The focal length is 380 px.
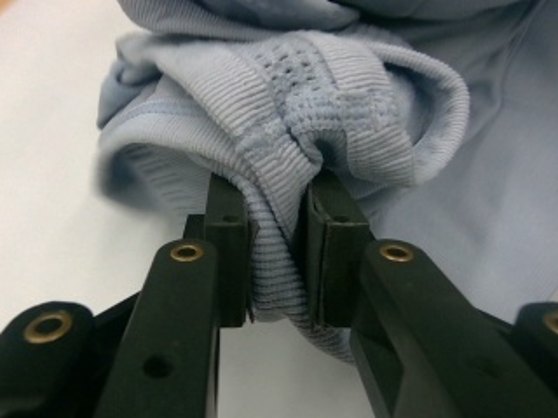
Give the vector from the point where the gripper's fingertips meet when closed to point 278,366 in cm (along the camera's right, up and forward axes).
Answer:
(0.0, -5.2, 1.9)

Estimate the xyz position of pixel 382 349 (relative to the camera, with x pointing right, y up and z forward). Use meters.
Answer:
(0.020, -0.027, 0.075)

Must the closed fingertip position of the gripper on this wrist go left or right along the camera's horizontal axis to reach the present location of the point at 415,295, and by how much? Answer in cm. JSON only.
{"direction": "right", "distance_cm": 2.4}

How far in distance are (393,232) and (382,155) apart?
0.06m

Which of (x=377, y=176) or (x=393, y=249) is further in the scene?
(x=377, y=176)

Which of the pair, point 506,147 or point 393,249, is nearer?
point 393,249

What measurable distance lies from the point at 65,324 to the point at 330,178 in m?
0.07

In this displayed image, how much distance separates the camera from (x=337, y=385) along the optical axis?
12.6cm

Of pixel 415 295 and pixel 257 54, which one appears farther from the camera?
pixel 257 54

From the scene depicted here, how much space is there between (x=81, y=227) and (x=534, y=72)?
21.8 cm

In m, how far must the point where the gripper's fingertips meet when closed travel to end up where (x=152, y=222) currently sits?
0.08

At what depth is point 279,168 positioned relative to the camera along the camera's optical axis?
93mm

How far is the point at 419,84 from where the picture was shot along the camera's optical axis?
11.5 centimetres

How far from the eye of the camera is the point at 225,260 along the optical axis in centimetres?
8.1

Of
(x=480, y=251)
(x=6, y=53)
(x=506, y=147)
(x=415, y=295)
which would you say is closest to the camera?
(x=415, y=295)

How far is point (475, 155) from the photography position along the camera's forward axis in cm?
16.3

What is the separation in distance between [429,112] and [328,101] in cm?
4.3

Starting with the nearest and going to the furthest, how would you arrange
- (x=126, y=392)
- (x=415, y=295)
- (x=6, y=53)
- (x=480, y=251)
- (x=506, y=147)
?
(x=126, y=392)
(x=415, y=295)
(x=480, y=251)
(x=506, y=147)
(x=6, y=53)

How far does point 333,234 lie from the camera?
0.268ft

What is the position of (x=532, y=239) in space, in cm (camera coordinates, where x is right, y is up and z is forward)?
(9.0, -1.1, 14.3)

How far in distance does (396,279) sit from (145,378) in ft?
0.15

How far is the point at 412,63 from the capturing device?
10.8 centimetres

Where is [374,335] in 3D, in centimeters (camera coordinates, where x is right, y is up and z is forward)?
(1.9, -2.5, 7.7)

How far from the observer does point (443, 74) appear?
111 mm

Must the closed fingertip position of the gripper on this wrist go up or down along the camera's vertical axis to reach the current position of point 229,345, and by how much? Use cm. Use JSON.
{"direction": "down", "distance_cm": 4.8}

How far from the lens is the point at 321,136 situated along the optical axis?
3.78 inches

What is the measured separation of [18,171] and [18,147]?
2.0 cm
